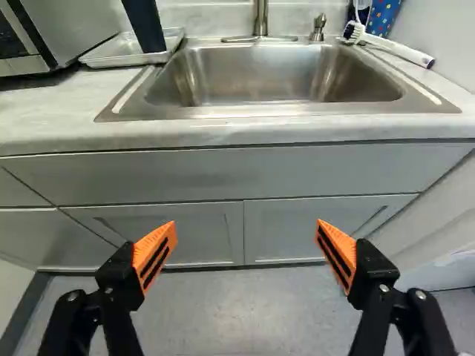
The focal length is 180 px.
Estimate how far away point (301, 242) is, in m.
0.72
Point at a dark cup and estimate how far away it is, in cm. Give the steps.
Position in the image: (145, 25)
Endpoints: (133, 28), (159, 21)
Size in the image = sqrt((159 - 133)^2 + (28 - 21)^2) = 27 px
Actual size: about 7.2 cm
Depth = focal length * actual size / size in the image = 180 * 7.2 / 27 = 48.0 cm
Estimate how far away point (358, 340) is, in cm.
8.0
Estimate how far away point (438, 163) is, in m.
0.36
